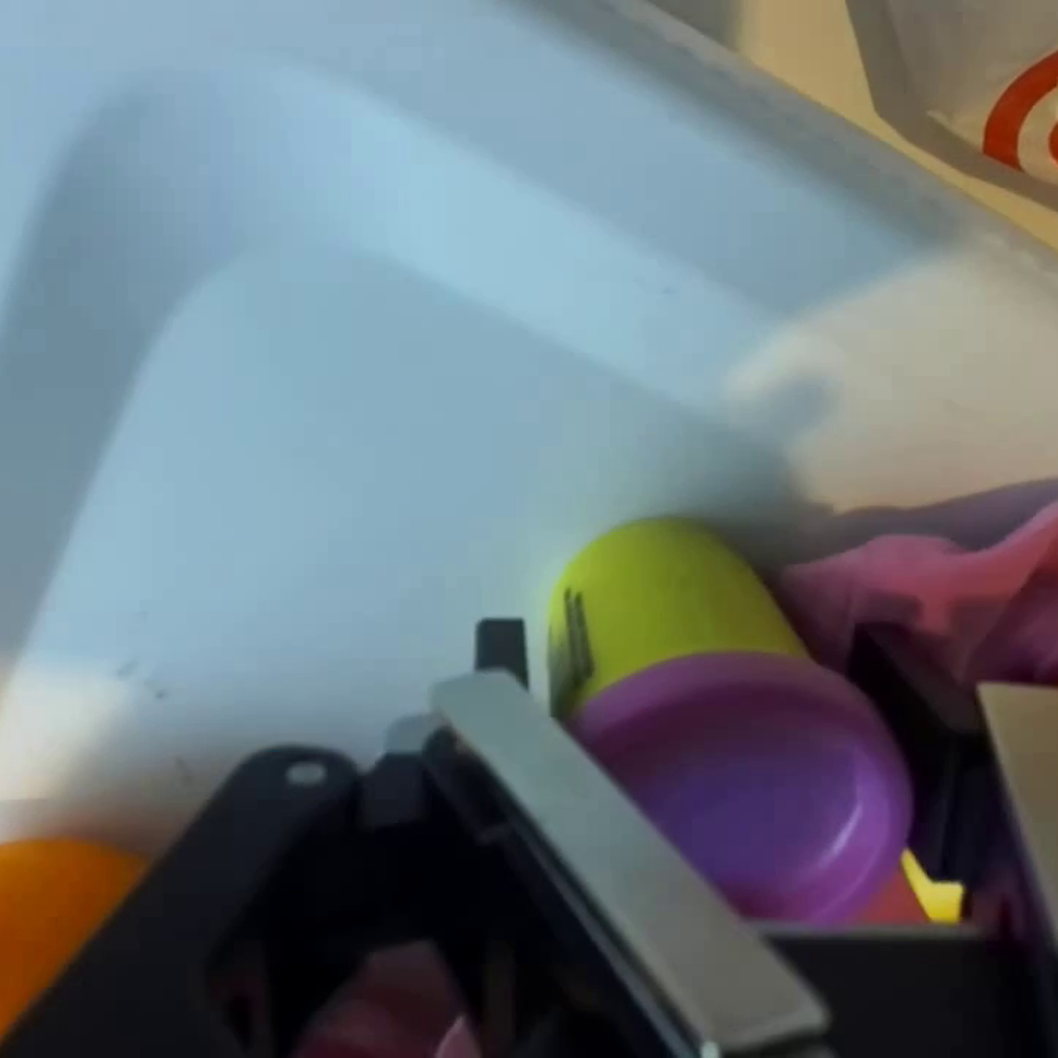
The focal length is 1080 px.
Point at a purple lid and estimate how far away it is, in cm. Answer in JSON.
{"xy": [744, 744], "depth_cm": 13.6}
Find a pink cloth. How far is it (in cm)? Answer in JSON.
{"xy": [1024, 607], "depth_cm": 17.5}
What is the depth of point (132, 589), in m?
0.19
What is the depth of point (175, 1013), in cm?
7.9
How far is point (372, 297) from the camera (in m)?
0.16
